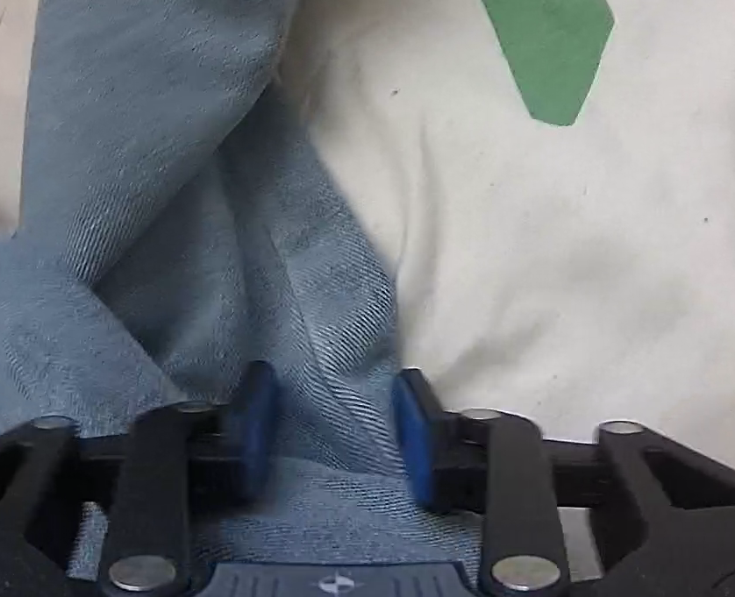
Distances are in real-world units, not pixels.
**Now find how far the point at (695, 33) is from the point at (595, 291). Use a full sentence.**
Measured point to point, the point at (595, 291) and the point at (695, 33) are 7.8 centimetres apart.

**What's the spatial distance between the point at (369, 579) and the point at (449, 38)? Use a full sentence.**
The point at (369, 579) and the point at (449, 38) sit about 15.2 centimetres from each other.

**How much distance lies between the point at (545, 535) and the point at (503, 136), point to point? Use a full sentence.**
The Euclidean distance from the point at (545, 535) to the point at (503, 136) measures 12.1 centimetres.

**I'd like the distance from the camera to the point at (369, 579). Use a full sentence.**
The camera sees the point at (369, 579) at a depth of 6.1 centimetres.

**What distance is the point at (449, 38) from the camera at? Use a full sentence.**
Along the camera's viewing axis, the point at (449, 38) is 17.2 centimetres out.

